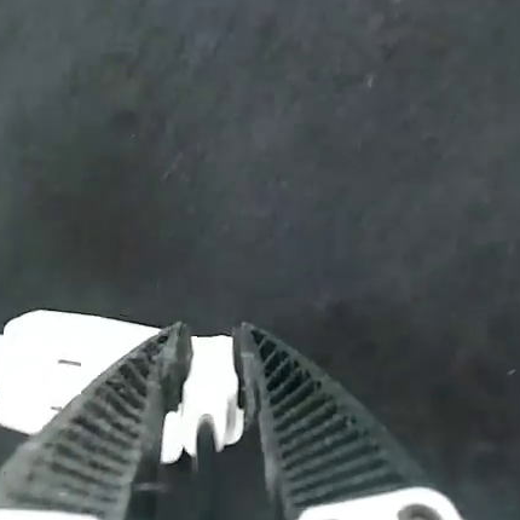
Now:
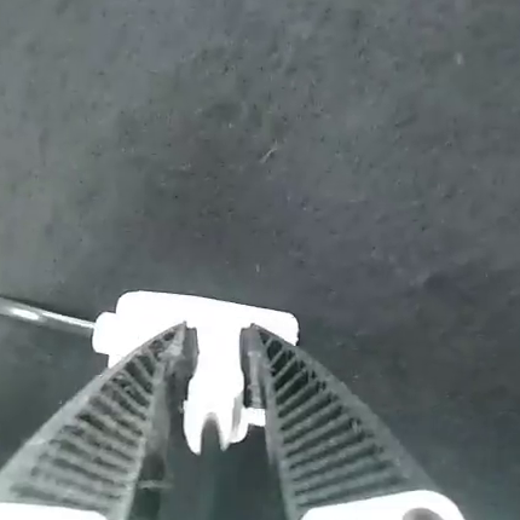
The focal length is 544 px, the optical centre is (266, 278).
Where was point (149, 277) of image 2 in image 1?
[40, 292]
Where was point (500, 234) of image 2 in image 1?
[404, 259]
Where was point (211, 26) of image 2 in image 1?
[113, 25]
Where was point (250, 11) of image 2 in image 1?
[157, 12]
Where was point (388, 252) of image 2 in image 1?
[294, 273]
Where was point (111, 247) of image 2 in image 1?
out of view
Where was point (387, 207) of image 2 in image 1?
[294, 227]
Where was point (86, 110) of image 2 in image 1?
out of view
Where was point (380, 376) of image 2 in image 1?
hidden
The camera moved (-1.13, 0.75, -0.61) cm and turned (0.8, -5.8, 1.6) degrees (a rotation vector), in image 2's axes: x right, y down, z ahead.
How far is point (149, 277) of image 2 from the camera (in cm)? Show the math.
In image 1: (40, 292)
Lens distortion: small
With the camera's turn undone = (40, 292) rotated by (-0.8, 5.8, -1.6) degrees = (103, 304)
Disparity in x = 103 - 149 = -46 px
Pixels from centre = 103 - 266 = -163 px
Depth = (focal length * move right - pixels from centre * move ahead) / disparity = (544 * (-1.13) - (-163) * (-0.61)) / (-46) = (-614.72 - 99.43) / (-46) = -714.15 / (-46) = 15.5 cm
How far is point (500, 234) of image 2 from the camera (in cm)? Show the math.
In image 1: (404, 259)
Lens distortion: small
With the camera's turn undone = (404, 259) rotated by (-0.8, 5.8, -1.6) degrees = (464, 261)
Disparity in x = 464 - 500 = -36 px
Pixels from centre = 464 - 266 = 198 px
Depth = (focal length * move right - pixels from centre * move ahead) / disparity = (544 * (-1.13) - 198 * (-0.61)) / (-36) = (-614.72 - (-120.78)) / (-36) = -493.94 / (-36) = 13.7 cm
